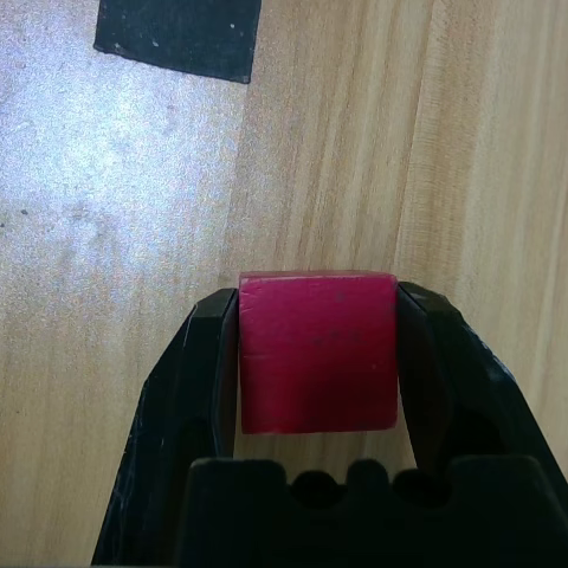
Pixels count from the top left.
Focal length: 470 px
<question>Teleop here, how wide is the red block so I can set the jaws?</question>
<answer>Around 38 millimetres across.</answer>
